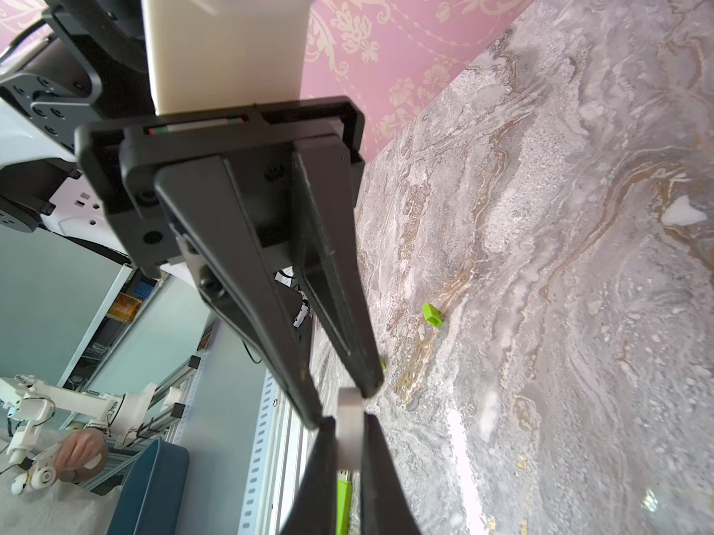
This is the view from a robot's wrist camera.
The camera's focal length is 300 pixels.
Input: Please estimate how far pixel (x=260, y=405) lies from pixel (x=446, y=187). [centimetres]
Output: 40.9cm
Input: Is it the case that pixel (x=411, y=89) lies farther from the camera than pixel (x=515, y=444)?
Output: yep
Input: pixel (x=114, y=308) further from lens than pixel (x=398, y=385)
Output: yep
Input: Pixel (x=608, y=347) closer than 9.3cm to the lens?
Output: nope
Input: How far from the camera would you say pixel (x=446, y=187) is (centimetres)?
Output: 38.3cm
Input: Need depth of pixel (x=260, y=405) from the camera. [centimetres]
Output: 47.3cm
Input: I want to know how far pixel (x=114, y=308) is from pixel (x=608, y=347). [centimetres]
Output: 156.6cm
